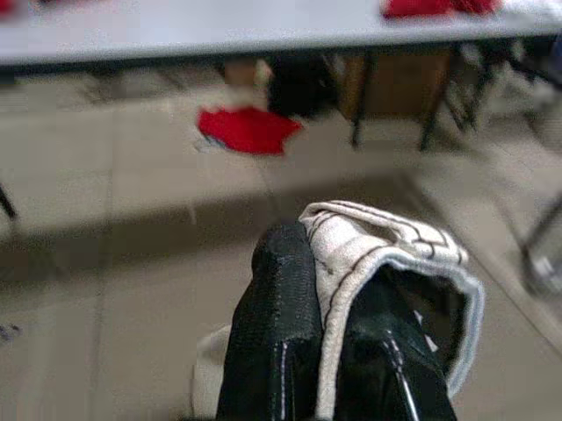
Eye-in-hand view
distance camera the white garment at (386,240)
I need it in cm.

7.2

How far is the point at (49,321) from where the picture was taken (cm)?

85.4

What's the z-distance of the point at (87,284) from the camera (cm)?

91.3

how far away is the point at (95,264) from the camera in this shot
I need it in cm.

95.6

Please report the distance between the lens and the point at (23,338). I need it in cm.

83.0

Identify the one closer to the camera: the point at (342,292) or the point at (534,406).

point at (342,292)

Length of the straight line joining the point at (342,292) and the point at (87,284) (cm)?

101.1

